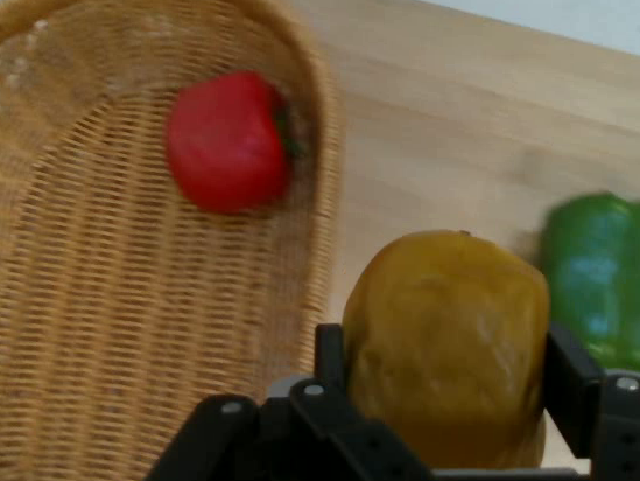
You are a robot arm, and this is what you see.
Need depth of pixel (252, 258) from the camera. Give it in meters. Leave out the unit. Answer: 0.401
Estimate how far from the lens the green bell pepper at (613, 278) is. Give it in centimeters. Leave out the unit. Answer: 30.2
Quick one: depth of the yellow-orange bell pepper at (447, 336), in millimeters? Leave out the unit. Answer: 157
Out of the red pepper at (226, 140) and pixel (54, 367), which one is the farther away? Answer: pixel (54, 367)
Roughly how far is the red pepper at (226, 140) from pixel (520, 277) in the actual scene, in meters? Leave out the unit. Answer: 0.215
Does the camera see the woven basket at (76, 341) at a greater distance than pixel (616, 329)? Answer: Yes
